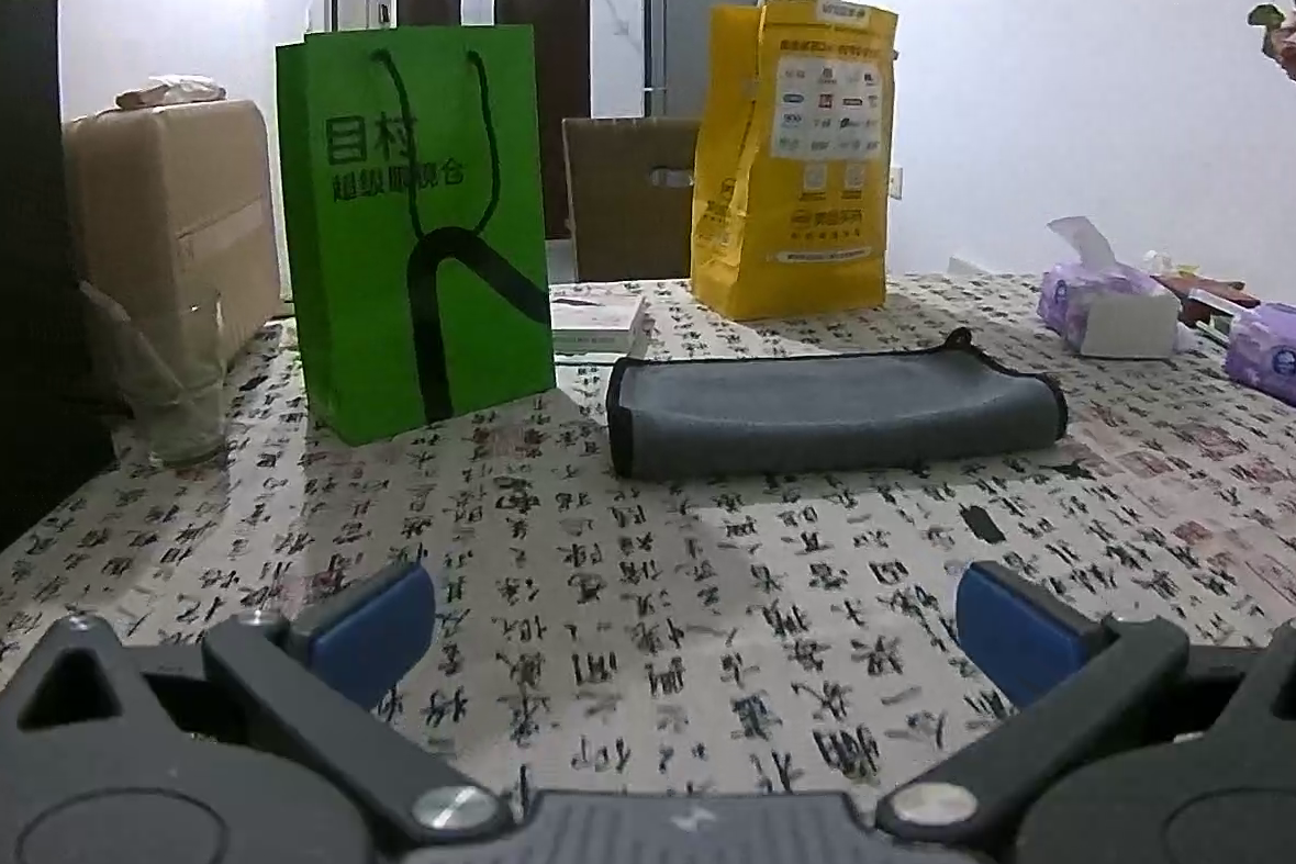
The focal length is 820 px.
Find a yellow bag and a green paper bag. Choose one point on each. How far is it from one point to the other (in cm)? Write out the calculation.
Yellow bag: pixel (802, 74), depth ≈ 71.6 cm
Green paper bag: pixel (412, 182), depth ≈ 50.5 cm
Difference across the image ≈ 31.9 cm
Depth difference = 71.6 - 50.5 = 21.1 cm
Distance = sqrt(difference across the image^2 + depth difference^2) = sqrt(31.9^2 + 21.1^2) = 38.2 cm
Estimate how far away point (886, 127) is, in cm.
78.9
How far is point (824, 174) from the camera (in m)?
0.76
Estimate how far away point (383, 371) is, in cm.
52.6
